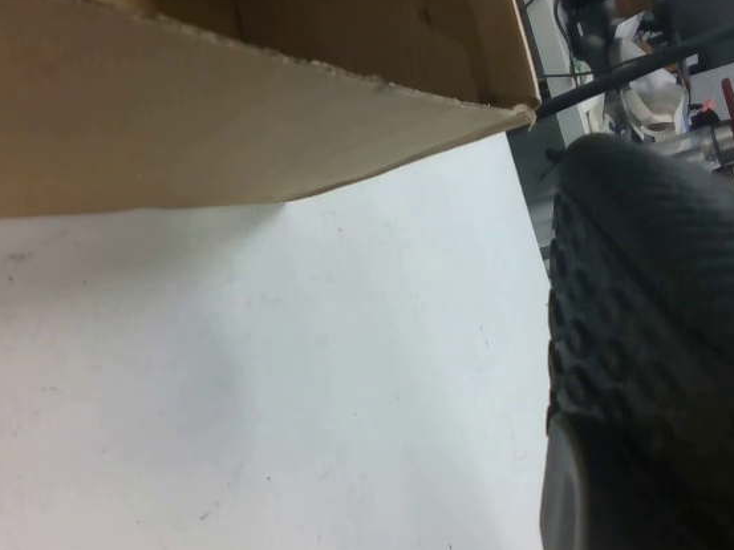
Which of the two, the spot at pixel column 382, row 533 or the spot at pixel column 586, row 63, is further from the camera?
the spot at pixel column 586, row 63
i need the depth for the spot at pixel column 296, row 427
13.3 inches
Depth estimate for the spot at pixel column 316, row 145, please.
9.8 inches
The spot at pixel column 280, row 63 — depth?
6.1 inches
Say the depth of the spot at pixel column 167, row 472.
10.5 inches
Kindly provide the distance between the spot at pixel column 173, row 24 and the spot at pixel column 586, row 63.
48.7 inches
